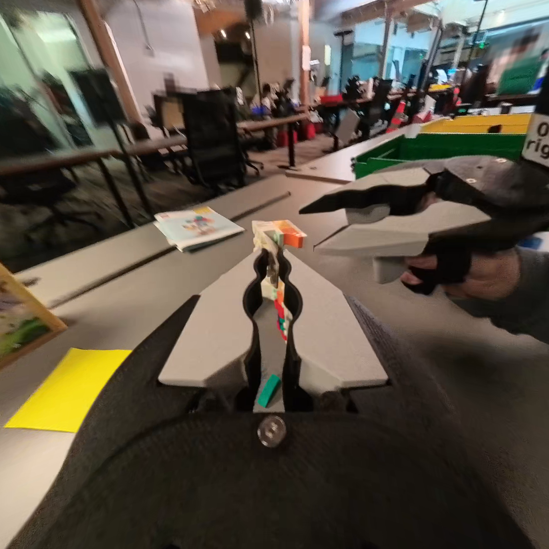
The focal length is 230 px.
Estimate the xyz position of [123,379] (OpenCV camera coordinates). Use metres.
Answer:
(-0.042, 0.029, 0.064)

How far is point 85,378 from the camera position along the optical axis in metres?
0.227

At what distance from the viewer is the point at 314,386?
0.070m

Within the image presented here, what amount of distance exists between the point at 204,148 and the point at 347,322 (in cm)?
218.5

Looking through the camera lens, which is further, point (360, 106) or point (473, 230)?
point (360, 106)

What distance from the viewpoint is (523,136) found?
40.5 cm

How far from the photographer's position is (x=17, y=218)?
2.941 m

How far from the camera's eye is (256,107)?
180.05 inches

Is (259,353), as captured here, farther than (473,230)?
Yes

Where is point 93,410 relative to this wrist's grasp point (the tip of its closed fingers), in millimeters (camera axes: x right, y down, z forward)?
(-46, 49, -94)

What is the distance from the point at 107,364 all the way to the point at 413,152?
2.242 feet

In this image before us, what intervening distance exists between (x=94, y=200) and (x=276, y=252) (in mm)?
4214

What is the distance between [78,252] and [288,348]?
47.7cm

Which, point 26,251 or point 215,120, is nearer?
point 215,120

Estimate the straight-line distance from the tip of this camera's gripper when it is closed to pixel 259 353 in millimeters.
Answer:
98

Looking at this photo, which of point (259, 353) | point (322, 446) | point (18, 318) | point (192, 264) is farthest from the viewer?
point (192, 264)

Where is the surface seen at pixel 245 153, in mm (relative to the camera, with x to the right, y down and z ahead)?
(-434, -1816, 3445)

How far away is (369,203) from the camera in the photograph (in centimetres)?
18.1

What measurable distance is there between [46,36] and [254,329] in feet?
22.241

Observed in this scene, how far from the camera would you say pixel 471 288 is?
0.183 metres

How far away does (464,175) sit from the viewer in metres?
0.162

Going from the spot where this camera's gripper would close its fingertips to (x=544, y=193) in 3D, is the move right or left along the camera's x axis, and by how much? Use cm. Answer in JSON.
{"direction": "right", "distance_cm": 16.2}

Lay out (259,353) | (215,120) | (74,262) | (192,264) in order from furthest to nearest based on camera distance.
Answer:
(215,120) > (74,262) > (192,264) > (259,353)

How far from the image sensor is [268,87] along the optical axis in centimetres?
431.1

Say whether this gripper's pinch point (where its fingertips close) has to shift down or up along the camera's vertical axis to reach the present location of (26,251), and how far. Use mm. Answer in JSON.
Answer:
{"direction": "up", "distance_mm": 194}

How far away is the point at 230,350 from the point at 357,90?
481.3 cm

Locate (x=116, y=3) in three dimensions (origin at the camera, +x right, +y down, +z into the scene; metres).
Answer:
(-2.659, -4.552, 3.870)
